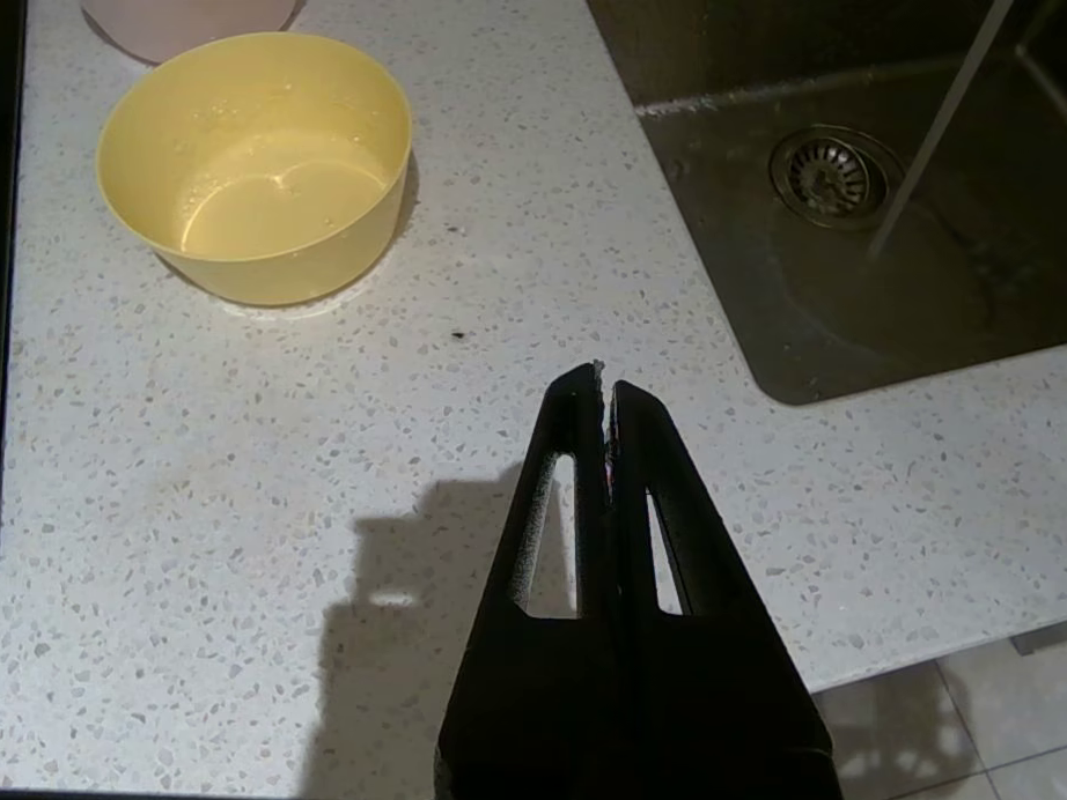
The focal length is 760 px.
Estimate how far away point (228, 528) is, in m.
0.287
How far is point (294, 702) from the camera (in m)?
0.257
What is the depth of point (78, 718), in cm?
25.5
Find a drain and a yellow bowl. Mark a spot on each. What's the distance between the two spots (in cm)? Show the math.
Drain: pixel (833, 171), depth ≈ 63.7 cm
Yellow bowl: pixel (252, 152), depth ≈ 36.1 cm
Gap across the image ≈ 39.7 cm
Depth gap = 63.7 - 36.1 = 27.6 cm
Distance = sqrt(gap across the image^2 + depth gap^2) = sqrt(39.7^2 + 27.6^2) = 48.4 cm
